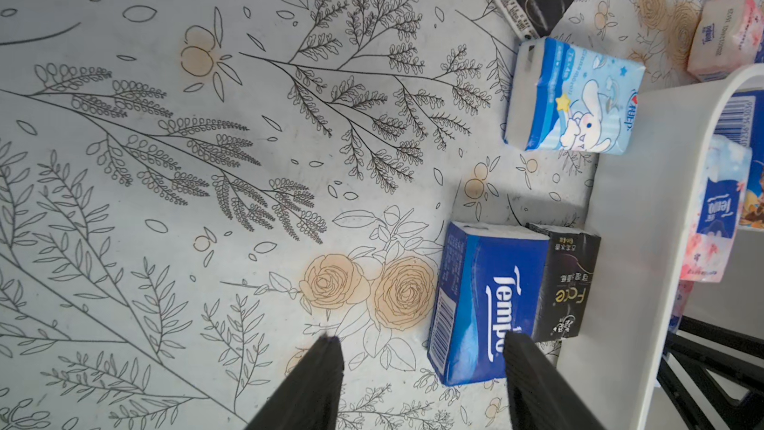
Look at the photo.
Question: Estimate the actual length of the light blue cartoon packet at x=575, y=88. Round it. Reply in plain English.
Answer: That's around 7 centimetres.

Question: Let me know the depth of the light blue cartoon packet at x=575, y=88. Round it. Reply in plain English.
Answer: Somewhere near 16 centimetres.

